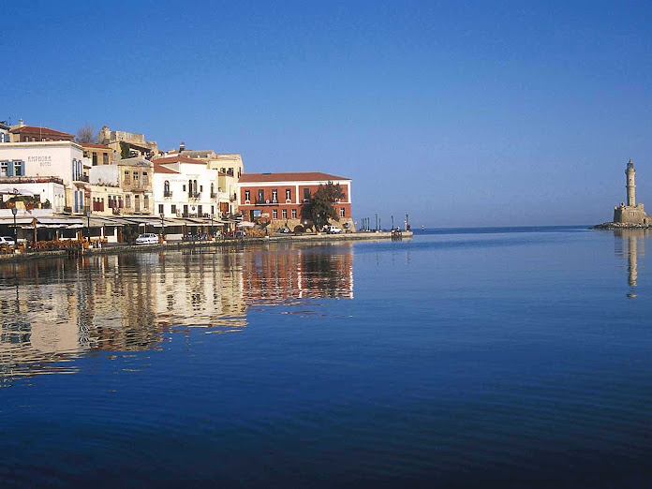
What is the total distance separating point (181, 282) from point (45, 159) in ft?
122

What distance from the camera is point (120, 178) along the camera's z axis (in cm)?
6946

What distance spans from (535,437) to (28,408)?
5640 mm

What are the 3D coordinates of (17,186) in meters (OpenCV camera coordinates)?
(-22.24, -4.15, 53.20)

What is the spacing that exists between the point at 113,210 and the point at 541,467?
6377 cm

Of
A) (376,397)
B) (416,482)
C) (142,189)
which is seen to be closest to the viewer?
(416,482)

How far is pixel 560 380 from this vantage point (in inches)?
386

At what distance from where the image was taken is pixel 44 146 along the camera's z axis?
58.2 meters

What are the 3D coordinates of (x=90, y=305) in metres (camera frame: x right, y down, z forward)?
(-6.05, 1.58, 19.00)

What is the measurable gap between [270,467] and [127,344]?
687 centimetres

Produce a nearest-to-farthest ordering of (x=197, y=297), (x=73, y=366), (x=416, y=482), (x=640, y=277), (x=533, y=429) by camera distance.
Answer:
1. (x=416, y=482)
2. (x=533, y=429)
3. (x=73, y=366)
4. (x=197, y=297)
5. (x=640, y=277)

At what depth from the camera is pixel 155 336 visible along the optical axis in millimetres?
13633

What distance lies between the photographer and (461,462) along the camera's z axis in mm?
6754

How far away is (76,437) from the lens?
296 inches

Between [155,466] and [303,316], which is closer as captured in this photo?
[155,466]

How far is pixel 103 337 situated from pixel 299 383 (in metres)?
5.28

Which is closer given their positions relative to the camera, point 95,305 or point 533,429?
point 533,429

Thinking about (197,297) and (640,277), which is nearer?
(197,297)

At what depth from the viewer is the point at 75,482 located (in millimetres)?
6347

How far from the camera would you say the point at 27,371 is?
10561mm

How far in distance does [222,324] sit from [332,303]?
4577 mm

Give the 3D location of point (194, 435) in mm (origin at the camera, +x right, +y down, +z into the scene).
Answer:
(-1346, 1949, 7578)

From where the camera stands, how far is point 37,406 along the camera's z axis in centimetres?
867
